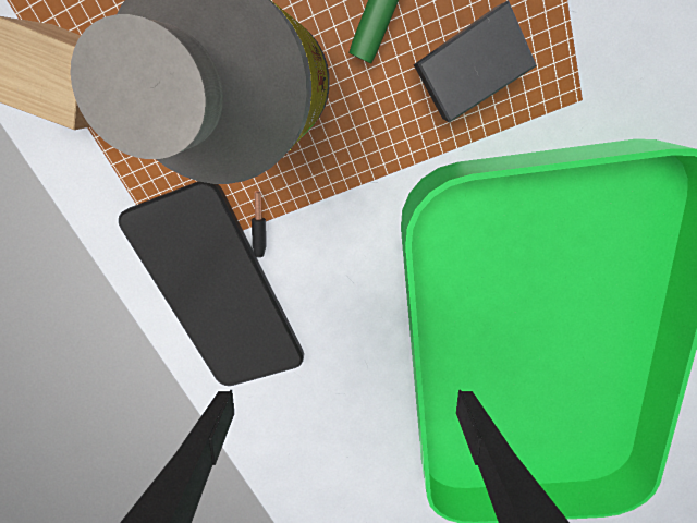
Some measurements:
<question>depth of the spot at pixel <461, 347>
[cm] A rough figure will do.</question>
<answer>About 29 centimetres.</answer>
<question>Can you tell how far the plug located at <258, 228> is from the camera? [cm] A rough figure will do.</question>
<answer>About 25 centimetres.</answer>
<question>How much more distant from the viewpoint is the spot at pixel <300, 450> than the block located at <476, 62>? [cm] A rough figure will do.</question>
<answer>About 15 centimetres.</answer>
